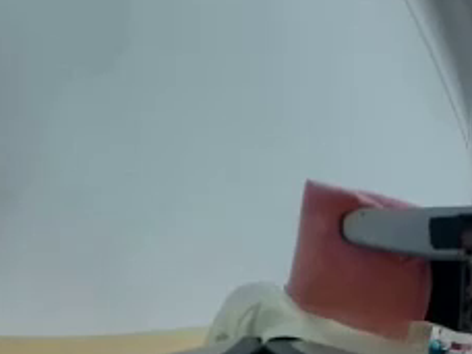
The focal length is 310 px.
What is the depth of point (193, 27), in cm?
50.9
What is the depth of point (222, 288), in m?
0.592
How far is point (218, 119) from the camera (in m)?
0.564
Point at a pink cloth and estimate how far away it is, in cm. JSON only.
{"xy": [357, 286], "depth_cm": 20.6}
